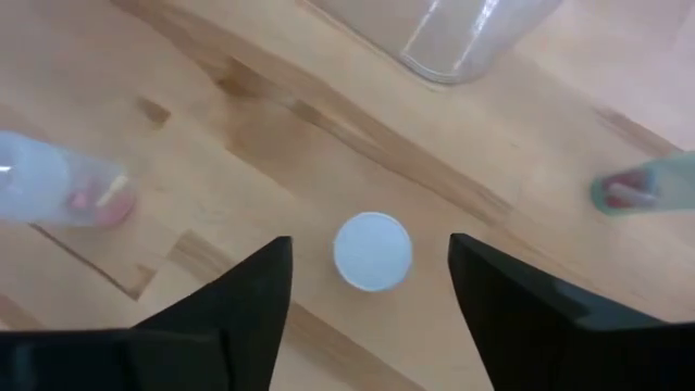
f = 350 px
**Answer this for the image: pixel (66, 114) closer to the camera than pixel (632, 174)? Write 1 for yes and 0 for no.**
0

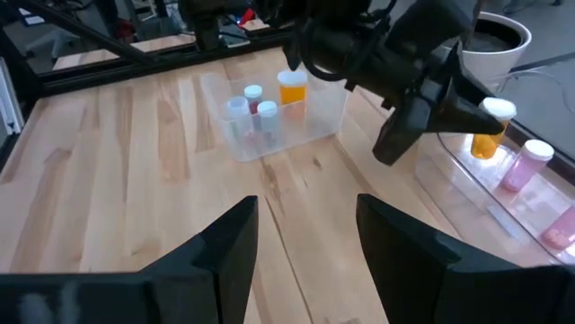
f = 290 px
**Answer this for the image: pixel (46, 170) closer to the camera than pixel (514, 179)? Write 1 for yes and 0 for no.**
0

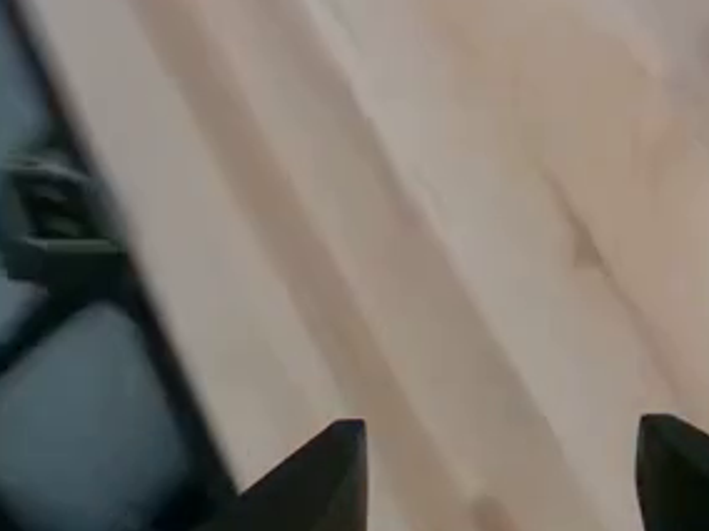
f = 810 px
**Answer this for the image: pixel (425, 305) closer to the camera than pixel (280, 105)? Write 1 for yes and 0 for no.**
1

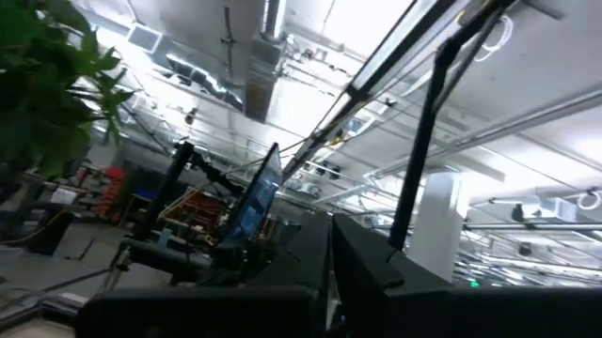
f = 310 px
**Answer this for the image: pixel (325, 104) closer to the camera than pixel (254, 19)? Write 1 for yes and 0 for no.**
0

